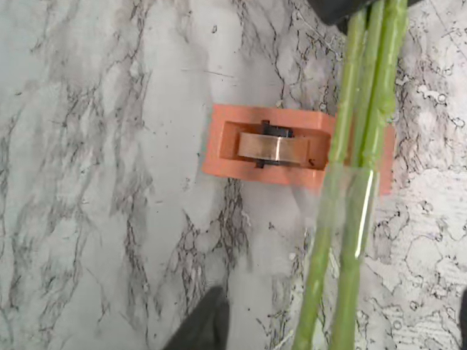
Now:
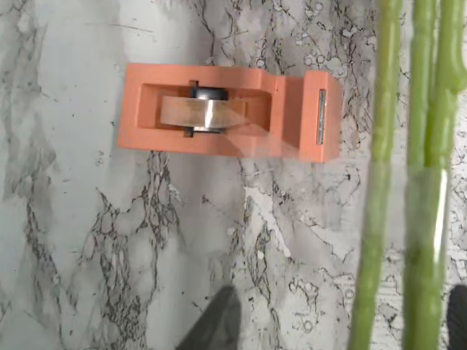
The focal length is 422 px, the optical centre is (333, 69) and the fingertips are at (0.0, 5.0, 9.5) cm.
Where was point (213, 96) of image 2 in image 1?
[281, 134]
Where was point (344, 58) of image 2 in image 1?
[397, 104]
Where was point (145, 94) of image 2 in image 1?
[226, 130]
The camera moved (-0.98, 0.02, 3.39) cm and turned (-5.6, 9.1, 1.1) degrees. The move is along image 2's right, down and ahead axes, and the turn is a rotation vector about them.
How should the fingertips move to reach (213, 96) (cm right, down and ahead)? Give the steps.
In image 1: (281, 134)
Lens distortion: small
Corrected for the turn = (281, 134) rotated by (5.6, -9.1, -1.1) degrees = (213, 95)
Disparity in y = 95 - 96 = -1 px, too small to triangulate
Depth ~ 21.5 cm
Right of the camera = (x - centre x) * depth / focal length = (213 - 333) * 21.5 / 422 = -6.1 cm
Down from the camera = (y - centre y) * depth / focal length = (96 - 69) * 21.5 / 422 = 1.4 cm
Offset = (right, down, depth) - fingertips = (-6.1, 1.4, 21.5) - (0.0, 5.0, 9.5) = (-6.1, -3.6, 12.0) cm
Between the fingers? no
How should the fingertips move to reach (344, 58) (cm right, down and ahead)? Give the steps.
In image 1: (397, 104)
Lens distortion: small, but non-square pixels can throw off triangulation
Depth ~ 26.4 cm
Right of the camera = (x - centre x) * depth / focal length = (344 - 333) * 26.4 / 422 = 0.7 cm
Down from the camera = (y - centre y) * depth / focal length = (58 - 69) * 26.4 / 422 = -0.7 cm
Offset = (right, down, depth) - fingertips = (0.7, -0.7, 26.4) - (0.0, 5.0, 9.5) = (0.7, -5.7, 16.9) cm
Between the fingers? no
